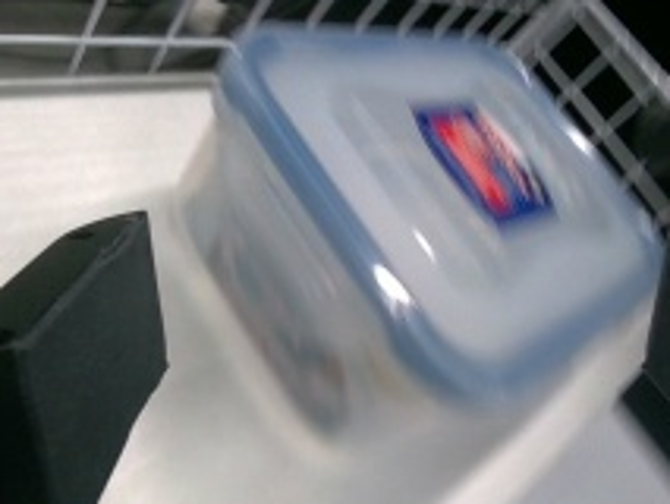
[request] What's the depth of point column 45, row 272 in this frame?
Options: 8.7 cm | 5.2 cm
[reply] 8.7 cm
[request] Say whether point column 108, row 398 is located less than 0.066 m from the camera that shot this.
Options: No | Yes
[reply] No
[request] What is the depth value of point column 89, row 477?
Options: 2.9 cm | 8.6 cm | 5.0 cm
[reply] 8.6 cm
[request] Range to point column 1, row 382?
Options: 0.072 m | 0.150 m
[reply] 0.072 m
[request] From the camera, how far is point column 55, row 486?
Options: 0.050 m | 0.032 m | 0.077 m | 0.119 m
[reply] 0.077 m
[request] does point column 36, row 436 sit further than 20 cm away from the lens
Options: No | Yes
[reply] No
